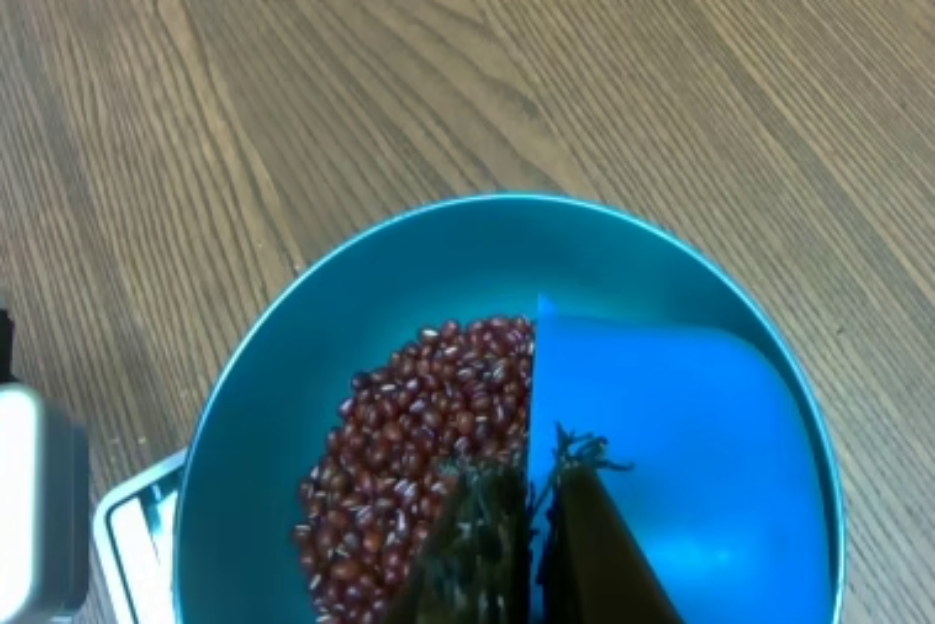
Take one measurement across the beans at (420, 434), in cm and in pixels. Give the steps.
Real size ≈ 10.0 cm
Endpoints: (306, 570), (517, 319)
Apparent size = √((517 − 306)² + (570 − 319)²) = 328 px
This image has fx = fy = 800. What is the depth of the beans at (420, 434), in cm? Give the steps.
Distance = focal length × real size ÷ apparent size = 800 × 10.0 ÷ 328 = 24.4 cm
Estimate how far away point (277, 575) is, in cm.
23.2
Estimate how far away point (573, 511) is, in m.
0.08
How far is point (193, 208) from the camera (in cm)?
34.8
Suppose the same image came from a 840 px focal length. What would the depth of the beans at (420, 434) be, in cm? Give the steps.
Distance = focal length × real size ÷ apparent size = 840 × 10.0 ÷ 328 = 25.6 cm
